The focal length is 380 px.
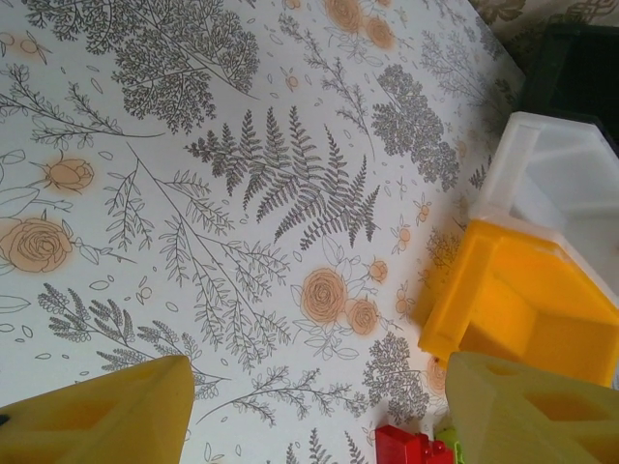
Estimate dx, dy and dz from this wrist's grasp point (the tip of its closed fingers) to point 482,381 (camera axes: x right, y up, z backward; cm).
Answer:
(3.2, 0.5, 1.9)

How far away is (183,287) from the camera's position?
221 mm

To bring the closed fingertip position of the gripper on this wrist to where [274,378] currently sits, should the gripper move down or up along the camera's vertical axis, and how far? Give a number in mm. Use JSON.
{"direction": "down", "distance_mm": 62}

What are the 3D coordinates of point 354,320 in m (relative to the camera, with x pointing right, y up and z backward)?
(0.032, -0.067, -0.289)

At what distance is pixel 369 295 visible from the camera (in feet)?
0.985

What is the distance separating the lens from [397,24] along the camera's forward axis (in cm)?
35.2

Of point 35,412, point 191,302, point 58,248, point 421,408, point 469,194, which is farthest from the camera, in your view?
point 469,194

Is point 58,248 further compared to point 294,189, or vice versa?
point 294,189

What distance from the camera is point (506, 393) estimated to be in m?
0.069

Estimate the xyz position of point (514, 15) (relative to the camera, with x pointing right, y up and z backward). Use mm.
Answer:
(232, 250, -431)

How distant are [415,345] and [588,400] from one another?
0.877 ft

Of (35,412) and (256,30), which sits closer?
(35,412)

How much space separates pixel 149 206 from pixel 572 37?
42.0cm

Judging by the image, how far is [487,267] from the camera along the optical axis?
283 mm

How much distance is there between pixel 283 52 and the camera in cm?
27.8

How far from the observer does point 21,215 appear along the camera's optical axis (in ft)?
0.599

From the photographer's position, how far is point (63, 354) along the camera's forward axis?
0.186m

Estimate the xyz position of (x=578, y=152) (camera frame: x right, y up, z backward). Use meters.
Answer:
(0.237, 0.072, -0.332)

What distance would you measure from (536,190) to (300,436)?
1.117 ft

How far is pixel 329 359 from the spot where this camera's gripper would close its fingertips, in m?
0.188

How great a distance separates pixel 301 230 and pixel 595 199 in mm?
324

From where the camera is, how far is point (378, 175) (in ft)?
1.046

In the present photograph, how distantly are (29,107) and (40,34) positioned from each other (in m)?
0.040

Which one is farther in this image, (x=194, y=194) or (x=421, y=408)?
(x=421, y=408)

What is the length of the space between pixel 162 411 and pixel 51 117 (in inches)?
7.23

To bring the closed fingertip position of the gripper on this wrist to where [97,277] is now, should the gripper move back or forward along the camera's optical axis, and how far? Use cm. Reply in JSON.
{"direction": "forward", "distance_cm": 10.4}

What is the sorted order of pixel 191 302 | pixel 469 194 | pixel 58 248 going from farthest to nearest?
pixel 469 194
pixel 191 302
pixel 58 248
